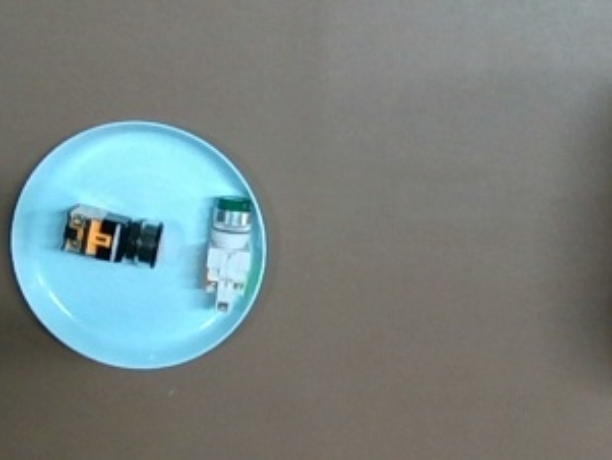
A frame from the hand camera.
Would the blue plate make it through a 0.1 meters-wide passage? (yes/no) no
Need depth of the blue plate from the camera. Report lengths in m. 0.599 meters
